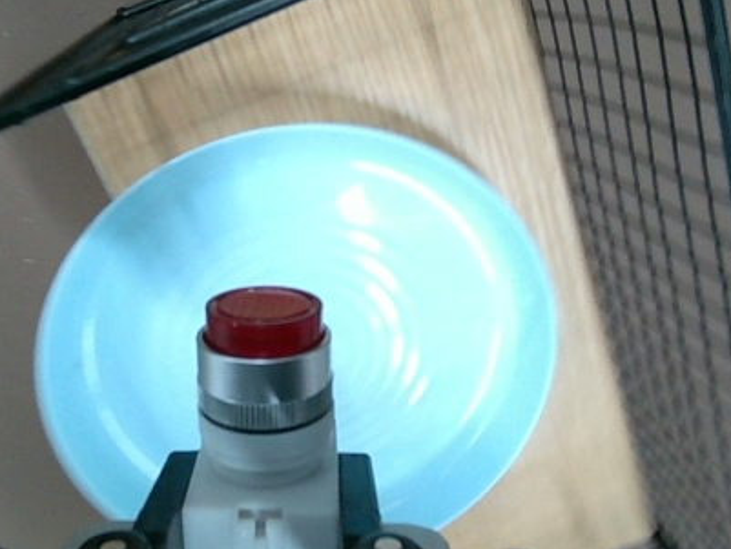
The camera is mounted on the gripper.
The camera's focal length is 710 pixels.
(1) Tell me by how much point (620,411) is farther from the camera than point (578,42). In mm, please.
Solution: 77 mm.
(2) Which one is more in the foreground, point (551,183) or point (123,216)?
Solution: Point (123,216).
(3) Estimate depth: the plate near (416,279). In mm, please.
Solution: 263 mm.
(4) Give the depth of point (708,420) relative to the camera. In mm, please.
Solution: 267 mm.
(5) what's the real distance point (123,216) to the plate near (416,279)
In mm, please.
Solution: 107 mm.
(6) How far is point (545,0) from me, looking through this camera? In mm, please.
Solution: 240 mm.
